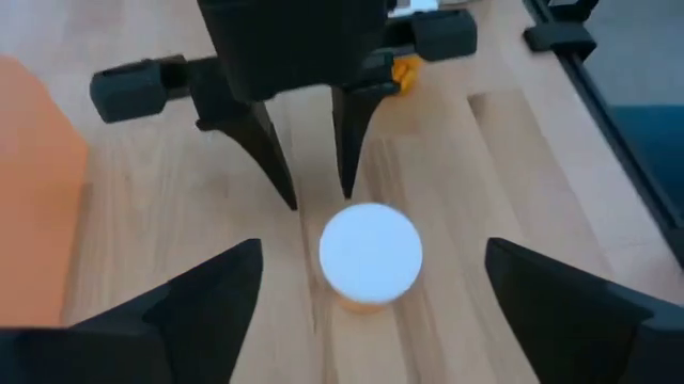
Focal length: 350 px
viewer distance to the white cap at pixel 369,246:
15 cm
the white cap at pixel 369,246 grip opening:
4 cm
